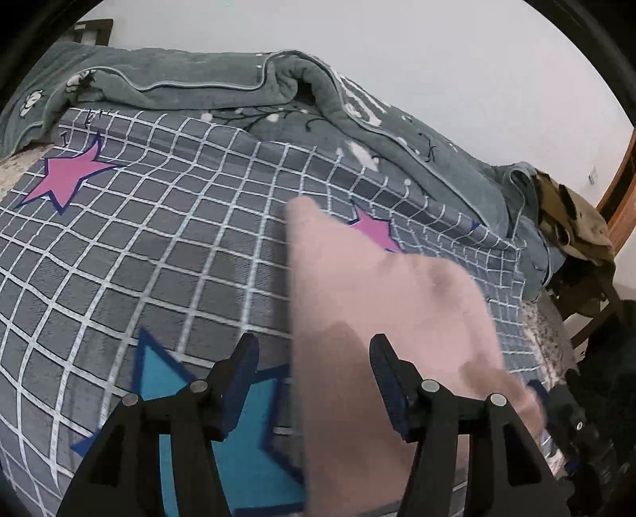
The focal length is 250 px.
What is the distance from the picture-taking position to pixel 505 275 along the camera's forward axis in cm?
46.2

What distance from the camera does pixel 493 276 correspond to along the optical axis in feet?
1.539

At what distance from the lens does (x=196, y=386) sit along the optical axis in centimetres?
7.3

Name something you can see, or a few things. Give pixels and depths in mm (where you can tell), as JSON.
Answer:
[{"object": "grey-green blanket", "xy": [223, 83], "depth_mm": 292}, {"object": "grey checked bedsheet", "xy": [158, 247], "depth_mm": 197}, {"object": "small pink garment", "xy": [357, 318]}]

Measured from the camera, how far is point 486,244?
0.438m

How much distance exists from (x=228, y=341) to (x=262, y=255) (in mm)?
103

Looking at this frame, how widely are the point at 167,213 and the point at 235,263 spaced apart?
0.337 feet

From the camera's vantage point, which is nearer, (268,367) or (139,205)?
(268,367)

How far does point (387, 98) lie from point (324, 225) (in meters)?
0.637

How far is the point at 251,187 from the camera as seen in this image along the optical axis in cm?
31.6

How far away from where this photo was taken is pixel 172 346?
0.147 m

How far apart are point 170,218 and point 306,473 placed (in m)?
0.261

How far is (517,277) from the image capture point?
1.480 feet

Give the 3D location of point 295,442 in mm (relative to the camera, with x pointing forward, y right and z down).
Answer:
(136, -12, 110)

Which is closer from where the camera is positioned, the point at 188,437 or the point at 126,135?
the point at 188,437

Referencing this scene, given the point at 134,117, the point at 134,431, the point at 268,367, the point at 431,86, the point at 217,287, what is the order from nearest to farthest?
1. the point at 134,431
2. the point at 268,367
3. the point at 217,287
4. the point at 134,117
5. the point at 431,86

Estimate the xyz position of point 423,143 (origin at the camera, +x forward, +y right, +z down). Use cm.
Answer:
(44.2, 24.1, -29.4)

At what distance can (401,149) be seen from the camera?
0.391 m
